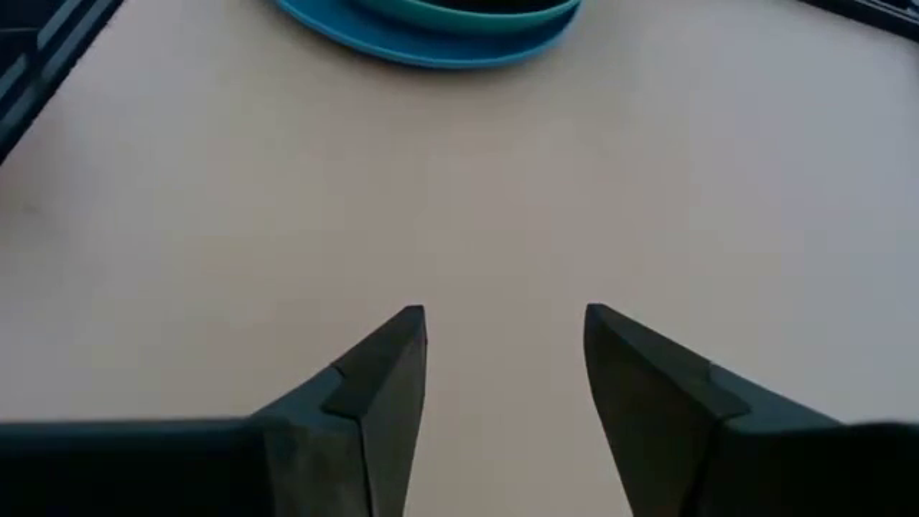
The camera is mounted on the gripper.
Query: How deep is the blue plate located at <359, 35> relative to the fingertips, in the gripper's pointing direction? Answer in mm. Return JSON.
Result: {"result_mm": 209}
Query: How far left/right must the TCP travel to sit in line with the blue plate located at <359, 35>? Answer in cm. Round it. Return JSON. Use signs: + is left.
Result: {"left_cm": 7}
